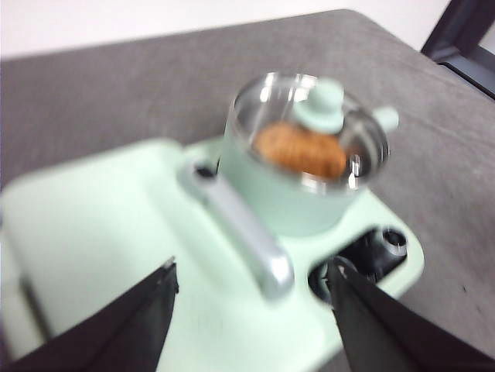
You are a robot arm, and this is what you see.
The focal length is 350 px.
Starting from the middle of the photo, should the arm slide left or right to touch the lid @ (325,108)?
Answer:
Right
With sorted(objs, key=lambda o: -o.x), would the lid @ (325,108) appear after or before a detection at the image's centre column?
Answer:
Before
